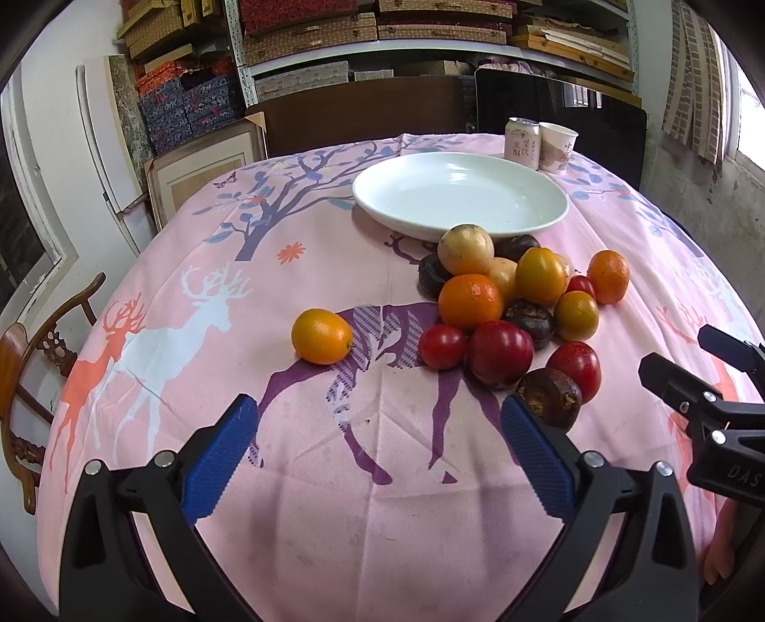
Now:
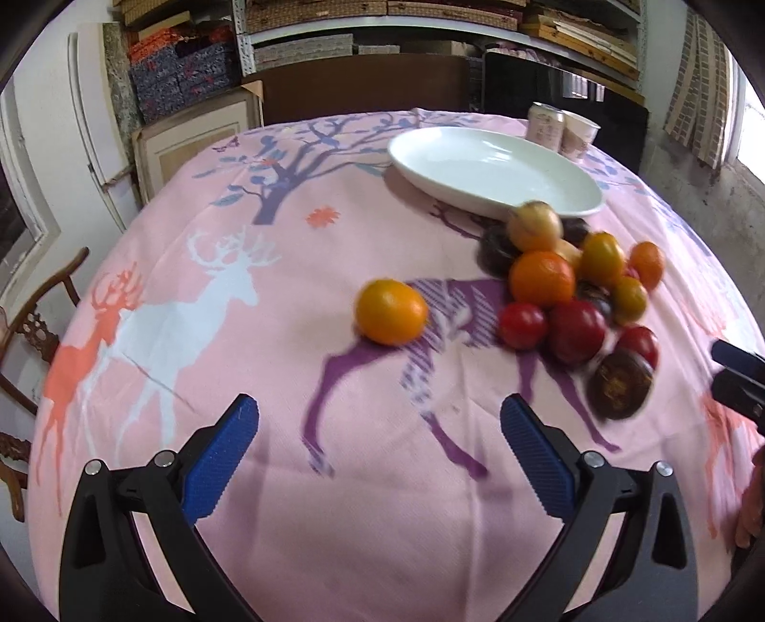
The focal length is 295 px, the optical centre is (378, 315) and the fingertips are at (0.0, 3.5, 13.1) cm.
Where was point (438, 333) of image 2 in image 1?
[367, 355]
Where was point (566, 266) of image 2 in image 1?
[492, 287]
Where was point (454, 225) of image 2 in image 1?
[405, 253]
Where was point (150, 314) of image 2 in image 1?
[148, 337]
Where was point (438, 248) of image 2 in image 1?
[384, 276]
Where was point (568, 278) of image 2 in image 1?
[492, 300]
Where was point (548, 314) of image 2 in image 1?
[469, 335]
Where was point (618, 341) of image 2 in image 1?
[548, 360]
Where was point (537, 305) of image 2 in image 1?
[457, 327]
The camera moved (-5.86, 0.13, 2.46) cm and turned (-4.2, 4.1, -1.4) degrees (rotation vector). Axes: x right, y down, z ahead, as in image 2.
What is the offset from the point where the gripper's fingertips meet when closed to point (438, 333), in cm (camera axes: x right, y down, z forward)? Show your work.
In image 1: (367, 355)
Lens distortion: small
Corrected for the turn = (367, 355) rotated by (4.2, -4.1, 1.4) degrees = (345, 333)
Parallax in x = 345 − 438 = -93 px
Pixels from centre = 345 − 378 = -33 px
Depth = (focal length × move right − pixels from centre × move ahead) / parallax = (295 × (-5.86) − (-33) × 2.46) / (-93) = (-1728.7 − (-81.18)) / (-93) = -1647.52 / (-93) = 17.7 cm
Right of the camera = (x − centre x) × depth / focal length = (438 − 378) × 17.7 / 295 = 3.6 cm
Down from the camera = (y − centre y) × depth / focal length = (333 − 315) × 17.7 / 295 = 1.1 cm
Offset = (right, down, depth) − fingertips = (3.6, 1.1, 17.7) − (0.0, 3.5, 13.1) = (3.6, -2.4, 4.6) cm
Between the fingers? no
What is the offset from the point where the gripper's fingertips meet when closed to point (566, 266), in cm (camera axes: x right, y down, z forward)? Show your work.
In image 1: (492, 287)
Lens distortion: too large to triangulate
Depth by eye ≈ 15.5 cm
Right of the camera ≈ 11.8 cm
Down from the camera ≈ -3.1 cm
Offset = (right, down, depth) − fingertips = (11.8, -3.1, 15.5) − (0.0, 3.5, 13.1) = (11.8, -6.6, 2.4) cm
Between the fingers? no
